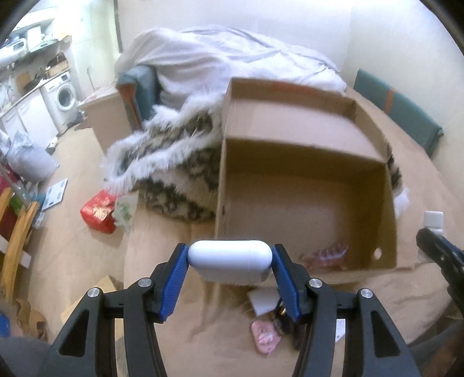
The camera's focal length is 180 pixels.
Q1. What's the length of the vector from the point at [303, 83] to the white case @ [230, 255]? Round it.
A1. About 106 centimeters

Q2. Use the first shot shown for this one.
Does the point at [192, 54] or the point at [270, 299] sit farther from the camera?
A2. The point at [192, 54]

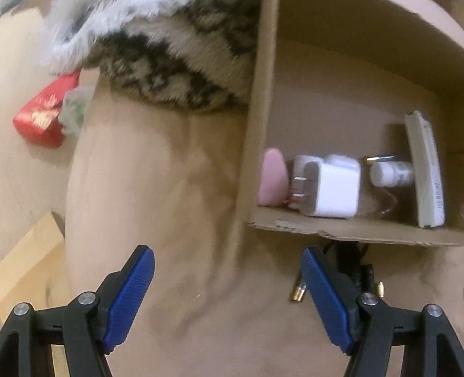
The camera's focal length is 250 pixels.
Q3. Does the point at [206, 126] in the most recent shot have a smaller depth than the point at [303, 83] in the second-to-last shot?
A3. Yes

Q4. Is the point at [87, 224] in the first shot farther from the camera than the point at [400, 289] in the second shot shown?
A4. Yes

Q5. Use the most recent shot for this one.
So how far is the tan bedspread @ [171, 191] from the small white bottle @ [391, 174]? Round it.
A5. About 21 centimeters

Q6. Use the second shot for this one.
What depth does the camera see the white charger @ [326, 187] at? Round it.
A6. About 17 centimeters

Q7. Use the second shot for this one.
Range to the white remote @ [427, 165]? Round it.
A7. About 19 centimeters

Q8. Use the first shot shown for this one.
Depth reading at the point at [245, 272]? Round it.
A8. About 10 centimeters

